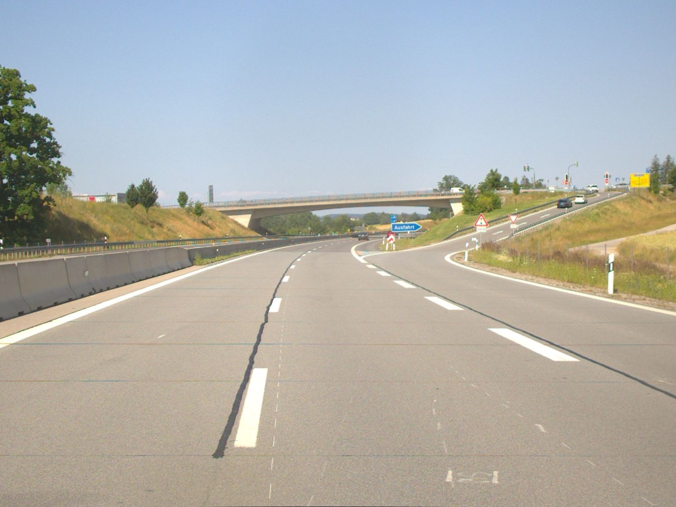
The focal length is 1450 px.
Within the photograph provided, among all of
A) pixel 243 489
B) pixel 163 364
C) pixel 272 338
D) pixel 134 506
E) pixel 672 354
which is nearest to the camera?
pixel 134 506

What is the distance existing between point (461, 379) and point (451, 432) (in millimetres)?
3978

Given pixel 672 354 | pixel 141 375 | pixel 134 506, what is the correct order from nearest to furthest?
pixel 134 506, pixel 141 375, pixel 672 354

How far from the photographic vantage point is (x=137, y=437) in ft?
35.1

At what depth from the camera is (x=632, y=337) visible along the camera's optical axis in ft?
70.0

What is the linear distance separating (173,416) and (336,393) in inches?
88.6

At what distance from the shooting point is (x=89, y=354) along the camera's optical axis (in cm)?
1805

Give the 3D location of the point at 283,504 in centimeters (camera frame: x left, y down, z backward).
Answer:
(31, 141, -815)

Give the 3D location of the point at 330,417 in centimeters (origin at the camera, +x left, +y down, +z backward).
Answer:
(6, 134, -1193)

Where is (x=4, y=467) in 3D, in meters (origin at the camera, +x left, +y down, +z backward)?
(2.16, 1.37, -9.32)

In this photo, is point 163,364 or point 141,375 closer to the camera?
point 141,375

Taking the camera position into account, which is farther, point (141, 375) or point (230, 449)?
point (141, 375)

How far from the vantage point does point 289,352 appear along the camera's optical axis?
18.3 meters

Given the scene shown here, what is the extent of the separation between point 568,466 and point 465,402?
12.1ft

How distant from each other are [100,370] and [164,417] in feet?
13.4

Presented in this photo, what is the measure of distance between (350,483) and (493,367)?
25.3ft

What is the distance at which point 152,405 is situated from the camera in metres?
12.7

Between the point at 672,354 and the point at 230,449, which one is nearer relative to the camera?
the point at 230,449

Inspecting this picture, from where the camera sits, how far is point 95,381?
14.6m

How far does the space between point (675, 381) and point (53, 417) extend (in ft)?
21.8

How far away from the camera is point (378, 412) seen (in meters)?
12.3

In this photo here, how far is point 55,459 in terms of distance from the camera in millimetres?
9643

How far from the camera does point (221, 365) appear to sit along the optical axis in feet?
54.1
